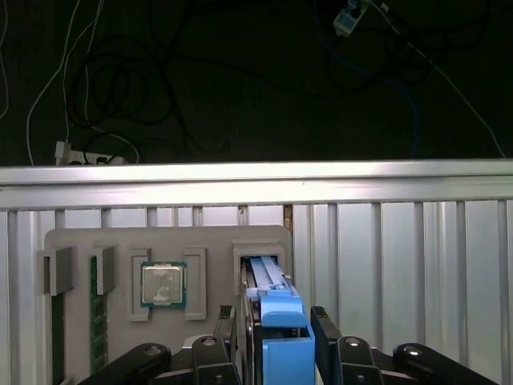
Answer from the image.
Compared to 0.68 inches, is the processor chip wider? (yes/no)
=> Yes.
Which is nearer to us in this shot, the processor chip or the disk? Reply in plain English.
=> The disk sits closer.
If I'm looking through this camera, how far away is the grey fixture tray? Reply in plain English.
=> About 10.4 inches.
